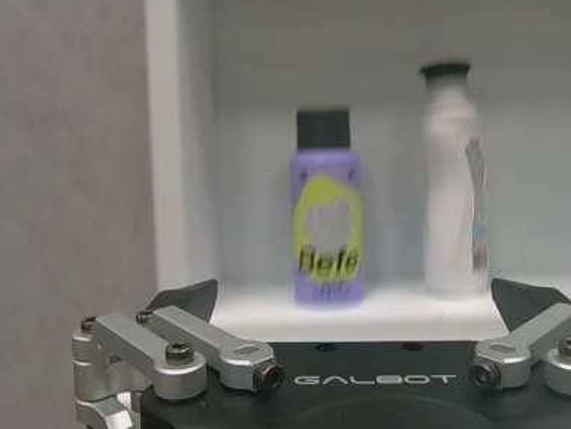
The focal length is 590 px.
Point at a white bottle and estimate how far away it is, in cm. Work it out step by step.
Position in the image: (458, 238)
Edge pixels: (453, 62), (457, 296)
Apparent span = √((457 - 453)² + (296 - 62)²) = 234 px
Actual span ≈ 14.4 cm
Distance from the camera = focal length · actual span / apparent span = 590 · 14.4 / 234 = 36.3 cm
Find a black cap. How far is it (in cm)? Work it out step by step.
Position in the image: (320, 129)
Edge pixels: (298, 129), (349, 129)
Apparent span = 349 - 298 = 51 px
Actual span ≈ 3.1 cm
Distance from the camera = focal length · actual span / apparent span = 590 · 3.1 / 51 = 35.9 cm
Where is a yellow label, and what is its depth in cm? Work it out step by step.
Position in the image: (328, 215)
Edge pixels: (328, 175), (328, 283)
Apparent span = 283 - 175 = 108 px
Actual span ≈ 6.4 cm
Distance from the camera = focal length · actual span / apparent span = 590 · 6.4 / 108 = 35.0 cm
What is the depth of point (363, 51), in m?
0.410
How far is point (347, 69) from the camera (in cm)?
41.0
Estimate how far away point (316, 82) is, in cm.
41.0
